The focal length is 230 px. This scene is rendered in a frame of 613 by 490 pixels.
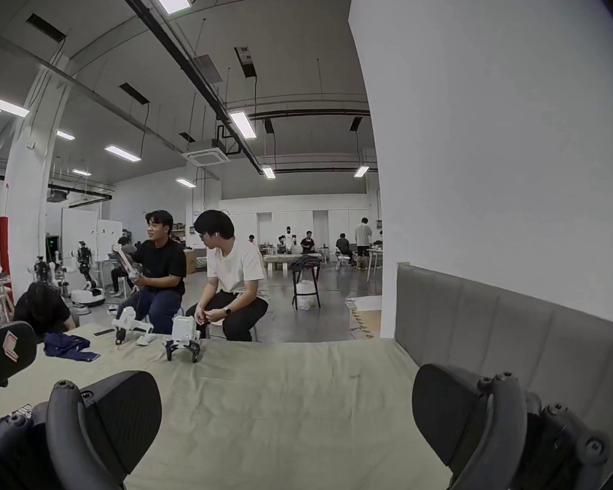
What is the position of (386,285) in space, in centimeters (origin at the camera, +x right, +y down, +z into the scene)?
(53.2, 26.2, 143.4)

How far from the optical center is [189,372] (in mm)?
720

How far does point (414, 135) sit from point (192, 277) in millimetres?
7131

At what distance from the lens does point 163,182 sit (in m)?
8.31

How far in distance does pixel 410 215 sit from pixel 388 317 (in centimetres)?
68.9

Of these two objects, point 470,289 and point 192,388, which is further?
point 192,388

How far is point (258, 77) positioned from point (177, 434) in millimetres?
6697

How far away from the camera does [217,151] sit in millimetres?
5214

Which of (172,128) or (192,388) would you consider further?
(172,128)

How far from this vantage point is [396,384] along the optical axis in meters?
0.66

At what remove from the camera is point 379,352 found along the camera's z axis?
2.986 ft

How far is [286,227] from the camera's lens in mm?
8637

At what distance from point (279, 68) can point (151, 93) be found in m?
3.55

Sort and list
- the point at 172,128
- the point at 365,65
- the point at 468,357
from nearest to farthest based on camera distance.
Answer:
the point at 468,357 < the point at 365,65 < the point at 172,128

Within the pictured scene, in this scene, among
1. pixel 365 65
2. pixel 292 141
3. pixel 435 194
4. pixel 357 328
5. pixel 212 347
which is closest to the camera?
pixel 435 194

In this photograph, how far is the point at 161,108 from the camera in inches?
205.70

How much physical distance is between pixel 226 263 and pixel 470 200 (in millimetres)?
1393

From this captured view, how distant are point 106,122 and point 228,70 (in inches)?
170.88

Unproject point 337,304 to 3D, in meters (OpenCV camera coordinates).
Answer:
(0.490, 0.928, 3.507)

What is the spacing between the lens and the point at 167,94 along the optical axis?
15.363 feet

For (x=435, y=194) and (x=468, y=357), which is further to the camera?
(x=435, y=194)

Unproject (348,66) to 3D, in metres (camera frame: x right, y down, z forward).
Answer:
(1.143, -4.485, 4.601)

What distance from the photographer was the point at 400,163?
1.13 meters
